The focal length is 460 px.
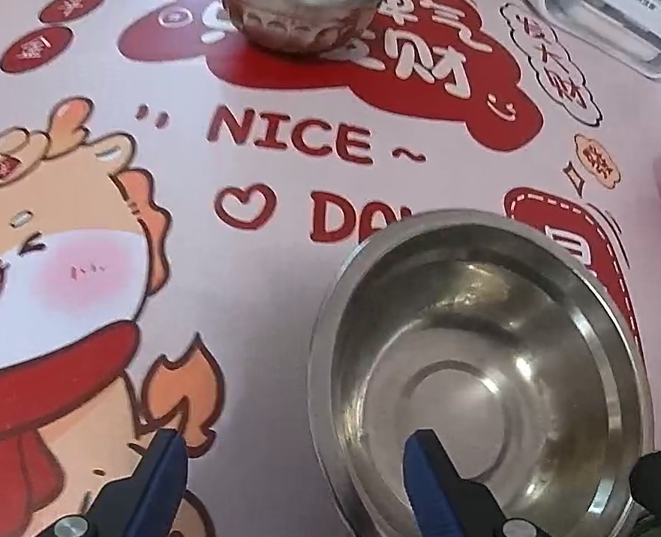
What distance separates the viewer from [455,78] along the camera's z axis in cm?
33.0

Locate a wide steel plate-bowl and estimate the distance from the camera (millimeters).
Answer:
(487, 370), 199 millimeters

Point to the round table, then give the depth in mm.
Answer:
(142, 234), 201 mm

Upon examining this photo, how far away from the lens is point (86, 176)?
0.211 m

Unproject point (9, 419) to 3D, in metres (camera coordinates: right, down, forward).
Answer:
(-0.128, 0.058, 0.145)

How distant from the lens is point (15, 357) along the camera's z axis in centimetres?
15.8

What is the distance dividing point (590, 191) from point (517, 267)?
0.173m

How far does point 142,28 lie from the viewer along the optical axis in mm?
287

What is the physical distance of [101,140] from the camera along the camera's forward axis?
22.5 centimetres

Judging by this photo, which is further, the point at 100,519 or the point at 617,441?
the point at 617,441

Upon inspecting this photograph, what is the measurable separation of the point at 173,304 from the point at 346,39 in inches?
8.11

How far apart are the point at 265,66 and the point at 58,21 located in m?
0.179

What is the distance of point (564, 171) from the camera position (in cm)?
30.6

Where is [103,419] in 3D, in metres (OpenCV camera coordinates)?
(-0.088, 0.057, 0.156)

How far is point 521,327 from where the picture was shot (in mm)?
197

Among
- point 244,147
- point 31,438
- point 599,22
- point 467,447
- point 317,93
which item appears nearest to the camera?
point 31,438

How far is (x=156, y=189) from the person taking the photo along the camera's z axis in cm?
21.5

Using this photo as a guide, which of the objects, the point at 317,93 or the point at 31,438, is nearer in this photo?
the point at 31,438

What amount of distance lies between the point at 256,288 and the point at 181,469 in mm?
106
